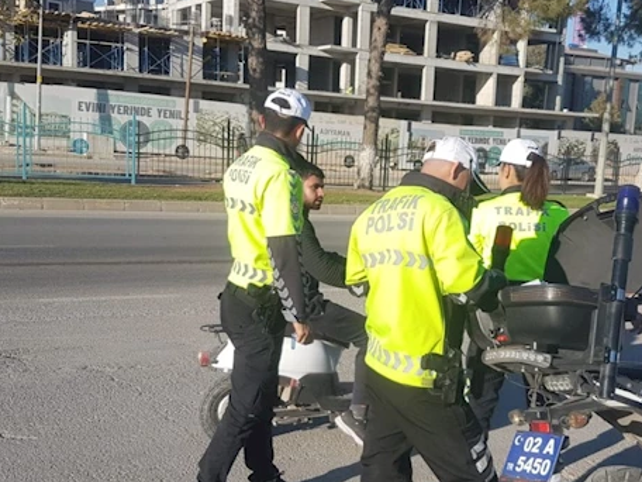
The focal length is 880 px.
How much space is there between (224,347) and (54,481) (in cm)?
110

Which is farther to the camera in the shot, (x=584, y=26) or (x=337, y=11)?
(x=337, y=11)

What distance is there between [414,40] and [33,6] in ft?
151

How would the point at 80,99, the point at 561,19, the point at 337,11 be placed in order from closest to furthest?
the point at 561,19 < the point at 80,99 < the point at 337,11

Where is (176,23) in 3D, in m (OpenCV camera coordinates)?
(-9.53, -14.47, 60.12)

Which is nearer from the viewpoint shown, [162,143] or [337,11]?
[162,143]

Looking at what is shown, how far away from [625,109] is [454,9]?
77.1 ft

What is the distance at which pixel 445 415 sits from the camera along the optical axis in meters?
3.12

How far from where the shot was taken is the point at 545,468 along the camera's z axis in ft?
10.2

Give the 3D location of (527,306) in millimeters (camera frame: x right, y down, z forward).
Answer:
(776, 246, 3272)

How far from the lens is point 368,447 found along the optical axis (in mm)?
3313

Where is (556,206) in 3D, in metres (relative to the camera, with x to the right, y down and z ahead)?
(1.22, -0.18, 4.49)

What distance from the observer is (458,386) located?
3174mm

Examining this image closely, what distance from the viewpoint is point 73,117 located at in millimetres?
37714

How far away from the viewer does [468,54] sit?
60632mm

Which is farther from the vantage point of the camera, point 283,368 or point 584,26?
point 584,26

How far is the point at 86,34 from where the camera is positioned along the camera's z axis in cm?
5294

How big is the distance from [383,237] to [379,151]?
2262cm

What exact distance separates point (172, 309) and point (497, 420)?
3.79m

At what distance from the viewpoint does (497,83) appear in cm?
6363

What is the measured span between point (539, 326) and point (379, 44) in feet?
69.9

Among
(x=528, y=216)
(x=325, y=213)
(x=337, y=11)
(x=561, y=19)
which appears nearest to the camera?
(x=528, y=216)

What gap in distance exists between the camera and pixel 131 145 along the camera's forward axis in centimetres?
2292
